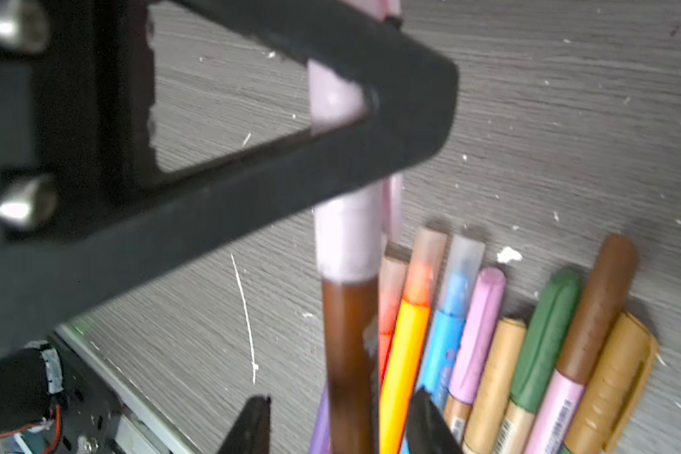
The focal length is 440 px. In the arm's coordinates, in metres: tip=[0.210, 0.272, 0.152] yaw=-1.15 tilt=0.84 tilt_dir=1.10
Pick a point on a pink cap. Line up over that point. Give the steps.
Pink cap: at (489, 289)
Going straight down, the gripper lands at: (339, 417)
Error right in the image ≈ -0.004 m
Error up in the image ≈ 0.014 m
Image right, in the arm's axes = (cos(yaw), sin(yaw)) = (cos(-1.15), sin(-1.15)) = (0.408, -0.913)
Image up, in the arm's axes = (-sin(yaw), cos(yaw)) = (0.913, 0.408)
Move = error right * image right + error up * image up = -0.004 * (0.408, -0.913) + 0.014 * (0.913, 0.408) = (0.011, 0.009) m
Goal = tip + move = (0.210, 0.272) + (0.011, 0.009) = (0.221, 0.281) m
Distance to move = sqrt(0.011^2 + 0.009^2) = 0.014 m
Already lined up (within 0.02 m)? 0.014 < 0.02, so yes
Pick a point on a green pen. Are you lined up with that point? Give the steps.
Green pen: at (620, 377)
Going straight down, the gripper lands at: (339, 417)
Error right in the image ≈ 0.045 m
Error up in the image ≈ -0.016 m, after correcting for the viewing angle (in raw pixels, the point is above the landing spot)
Image right, in the arm's axes = (cos(yaw), sin(yaw)) = (cos(-1.15), sin(-1.15)) = (0.408, -0.913)
Image up, in the arm's axes = (-sin(yaw), cos(yaw)) = (0.913, 0.408)
Move = error right * image right + error up * image up = 0.045 * (0.408, -0.913) + (-0.016) * (0.913, 0.408) = (0.004, -0.048) m
Goal = tip + move = (0.210, 0.272) + (0.004, -0.048) = (0.214, 0.224) m
Distance to move = sqrt(0.004^2 + (-0.048)^2) = 0.048 m
Lined up (within 0.02 m)? 0.048 >= 0.02, so no
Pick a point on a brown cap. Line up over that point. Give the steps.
Brown cap: at (611, 275)
Going straight down, the gripper lands at: (339, 417)
Error right in the image ≈ 0.045 m
Error up in the image ≈ 0.022 m
Image right, in the arm's axes = (cos(yaw), sin(yaw)) = (cos(-1.15), sin(-1.15)) = (0.408, -0.913)
Image up, in the arm's axes = (-sin(yaw), cos(yaw)) = (0.913, 0.408)
Move = error right * image right + error up * image up = 0.045 * (0.408, -0.913) + 0.022 * (0.913, 0.408) = (0.038, -0.032) m
Goal = tip + move = (0.210, 0.272) + (0.038, -0.032) = (0.248, 0.240) m
Distance to move = sqrt(0.038^2 + (-0.032)^2) = 0.050 m
Already lined up (within 0.02 m)? 0.050 >= 0.02, so no
